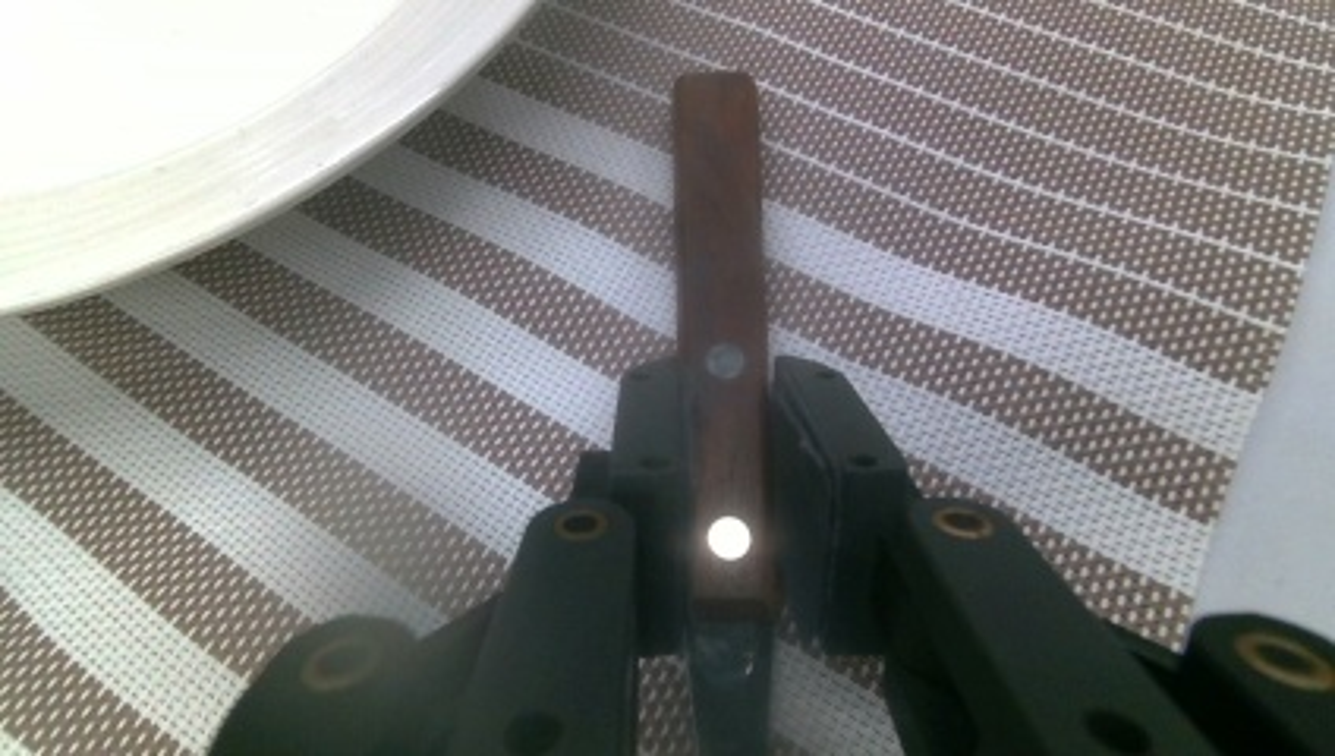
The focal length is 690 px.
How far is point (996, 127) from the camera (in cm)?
12.9
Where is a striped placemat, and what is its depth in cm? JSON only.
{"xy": [303, 417], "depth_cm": 11.6}
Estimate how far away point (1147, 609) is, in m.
0.095
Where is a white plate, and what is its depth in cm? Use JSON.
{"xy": [193, 108], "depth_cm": 13.7}
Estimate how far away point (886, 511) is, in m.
0.069
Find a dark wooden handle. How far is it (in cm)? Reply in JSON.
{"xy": [716, 114], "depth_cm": 11.3}
